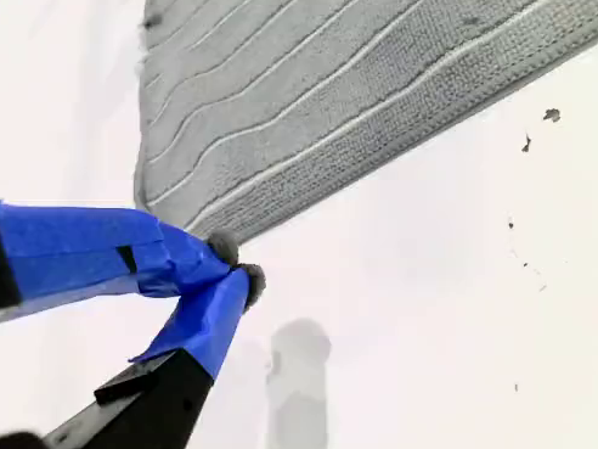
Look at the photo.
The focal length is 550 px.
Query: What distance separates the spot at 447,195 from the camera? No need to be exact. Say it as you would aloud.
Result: fourteen centimetres
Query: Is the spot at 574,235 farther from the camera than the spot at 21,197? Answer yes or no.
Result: no
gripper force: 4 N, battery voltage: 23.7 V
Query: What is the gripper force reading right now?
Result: 4 N
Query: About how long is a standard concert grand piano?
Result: A concert grand piano is about 2.7 metres long.
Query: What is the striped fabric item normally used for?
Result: Wiping or drying things
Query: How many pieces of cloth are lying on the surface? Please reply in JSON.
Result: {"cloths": 1}
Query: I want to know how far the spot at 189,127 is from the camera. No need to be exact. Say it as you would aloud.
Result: twenty-five centimetres
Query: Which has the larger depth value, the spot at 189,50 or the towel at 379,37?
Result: the spot at 189,50
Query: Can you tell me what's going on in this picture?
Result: A gripper with blue-covered fingers and dark tips is held at the corner of a grey striped cloth on a white surface with a few dark marks.
